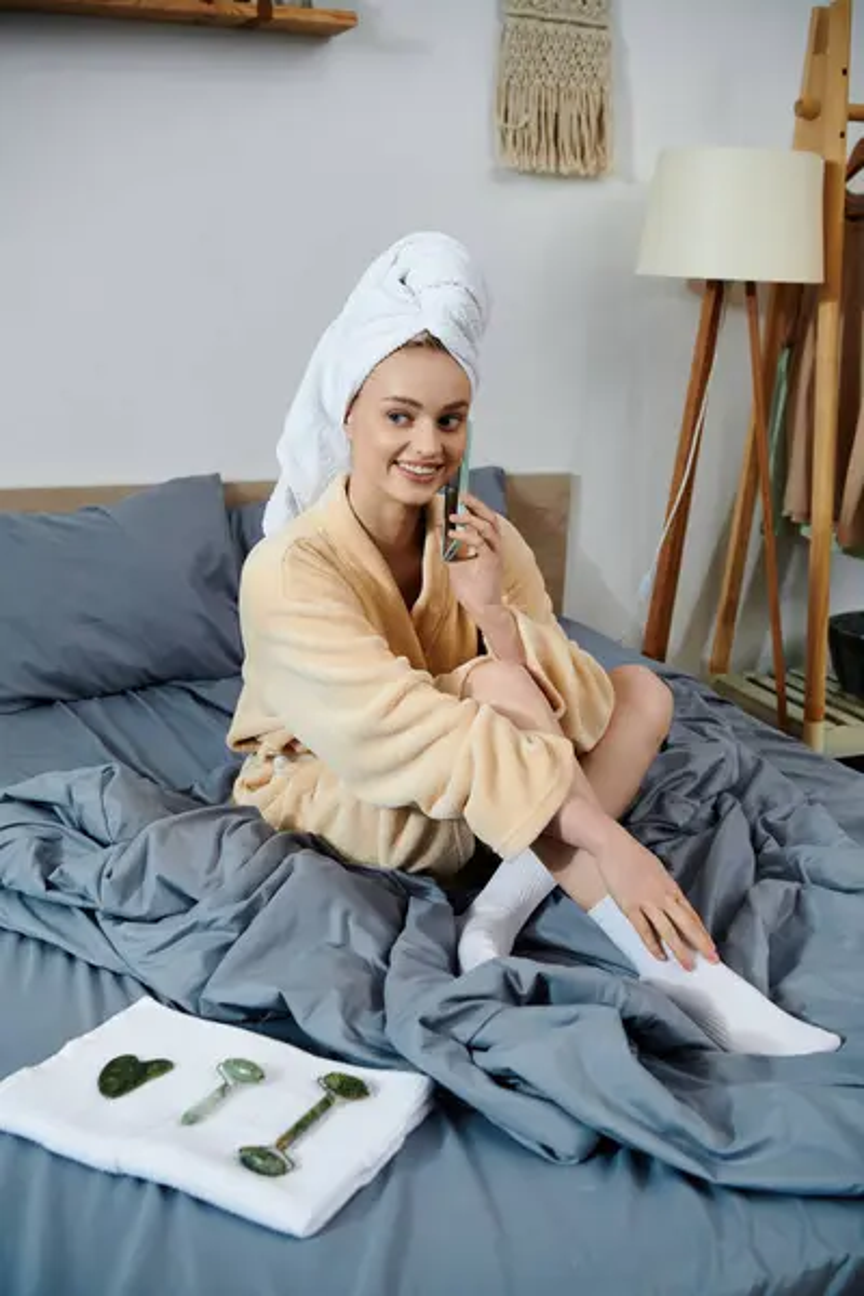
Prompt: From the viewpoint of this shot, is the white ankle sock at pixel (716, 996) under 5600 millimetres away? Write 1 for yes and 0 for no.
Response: 1

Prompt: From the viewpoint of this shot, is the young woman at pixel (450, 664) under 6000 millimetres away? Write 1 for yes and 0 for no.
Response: 1

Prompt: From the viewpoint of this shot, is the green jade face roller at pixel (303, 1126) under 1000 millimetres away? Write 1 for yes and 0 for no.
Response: 0

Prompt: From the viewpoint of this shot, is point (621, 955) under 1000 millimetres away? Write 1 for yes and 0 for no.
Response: 0

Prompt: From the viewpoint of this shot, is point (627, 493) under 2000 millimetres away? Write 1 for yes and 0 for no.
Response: 0

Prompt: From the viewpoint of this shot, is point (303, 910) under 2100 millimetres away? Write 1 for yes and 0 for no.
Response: 0

